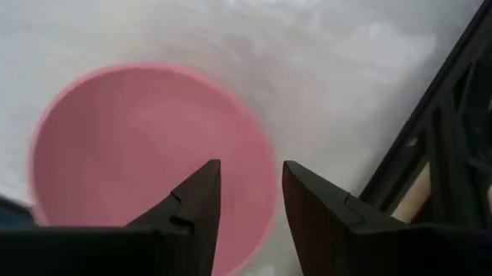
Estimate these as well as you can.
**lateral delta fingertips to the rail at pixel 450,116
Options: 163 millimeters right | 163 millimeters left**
163 millimeters right

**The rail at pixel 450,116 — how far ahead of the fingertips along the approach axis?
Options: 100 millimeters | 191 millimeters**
100 millimeters

